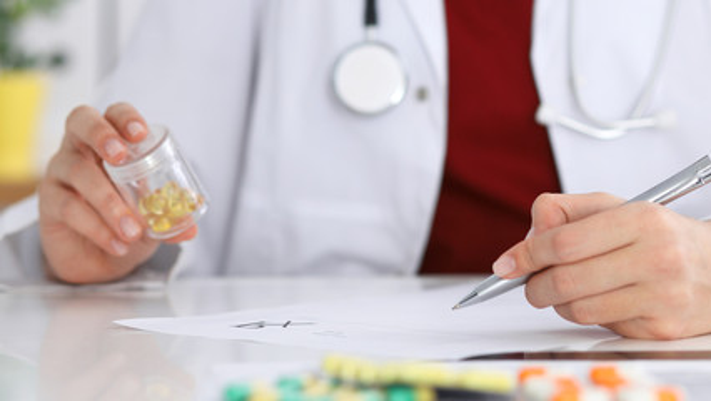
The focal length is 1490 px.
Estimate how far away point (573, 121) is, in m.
0.948
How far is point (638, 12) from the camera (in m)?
0.973
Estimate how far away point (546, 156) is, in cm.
96.5
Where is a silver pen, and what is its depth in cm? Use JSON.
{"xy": [650, 196], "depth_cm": 66.1}
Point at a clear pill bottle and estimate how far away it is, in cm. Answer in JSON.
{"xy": [159, 184], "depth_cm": 77.3}
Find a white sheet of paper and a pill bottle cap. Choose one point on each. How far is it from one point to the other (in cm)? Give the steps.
White sheet of paper: pixel (393, 326), depth: about 67.5 cm
Pill bottle cap: pixel (144, 156), depth: about 76.5 cm
Difference across the image: about 15.4 cm
Depth difference = 76.5 - 67.5 = 9.0 cm
Straight-line distance = sqrt(difference across the image^2 + depth difference^2) = sqrt(15.4^2 + 9.0^2) = 17.8 cm
